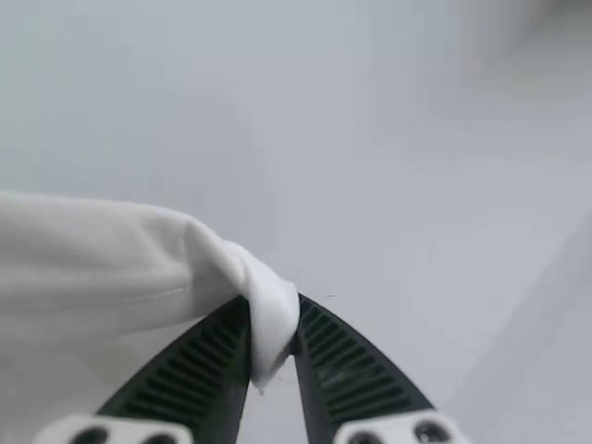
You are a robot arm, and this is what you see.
**Question:** The spot at (308, 32) and the spot at (113, 107): which one is nearer to the camera?
**Answer:** spot at (113, 107)

**Question:** The spot at (126, 39) or the spot at (474, 123), which one's closer?
**Answer:** spot at (126, 39)

**Question:** Relative to the camera, is the spot at (186, 358) farther off than the spot at (416, 267)? Write 1 for yes and 0 for no.
**Answer:** 0

**Question:** the spot at (461, 24) further than 30 centimetres from cam
Write 1 for yes and 0 for no.
**Answer:** 1

**Question:** What is the true 3D distance from the spot at (461, 24) to the spot at (416, 267)? (in cm) Digits only.
**Answer:** 27.7

